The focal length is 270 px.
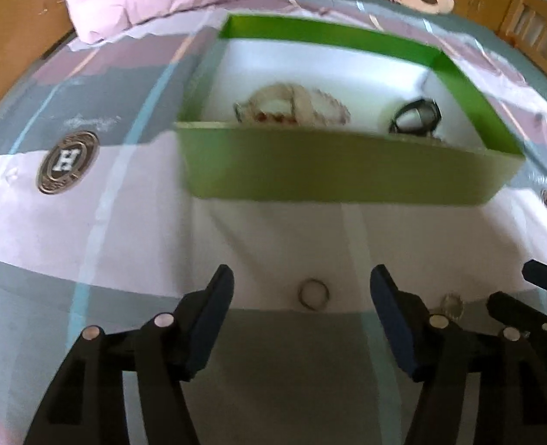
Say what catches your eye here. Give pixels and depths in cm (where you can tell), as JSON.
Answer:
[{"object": "green box", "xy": [336, 168], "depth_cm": 16.3}, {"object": "plain ring", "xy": [313, 294]}, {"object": "bed", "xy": [258, 255], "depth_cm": 17.5}]

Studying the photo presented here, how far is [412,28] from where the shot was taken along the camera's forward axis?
1.533ft

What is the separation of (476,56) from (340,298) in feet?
2.451

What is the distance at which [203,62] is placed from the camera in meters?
0.168

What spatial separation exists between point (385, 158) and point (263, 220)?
9.3 cm

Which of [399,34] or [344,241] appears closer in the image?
[344,241]

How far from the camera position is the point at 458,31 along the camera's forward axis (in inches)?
23.08

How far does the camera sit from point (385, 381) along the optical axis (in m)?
0.136

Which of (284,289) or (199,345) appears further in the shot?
(284,289)

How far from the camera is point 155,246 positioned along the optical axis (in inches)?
6.76

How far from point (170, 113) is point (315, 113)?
0.484 ft

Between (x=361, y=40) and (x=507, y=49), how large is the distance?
49.97 inches

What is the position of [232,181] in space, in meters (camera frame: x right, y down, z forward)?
(-0.027, -0.027, 0.175)

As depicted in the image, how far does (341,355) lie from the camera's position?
145 millimetres

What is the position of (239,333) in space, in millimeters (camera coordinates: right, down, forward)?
(-21, 66, 149)

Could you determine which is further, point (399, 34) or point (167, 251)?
point (399, 34)

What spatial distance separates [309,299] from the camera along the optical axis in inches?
6.39

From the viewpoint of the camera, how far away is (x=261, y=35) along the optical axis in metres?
0.251
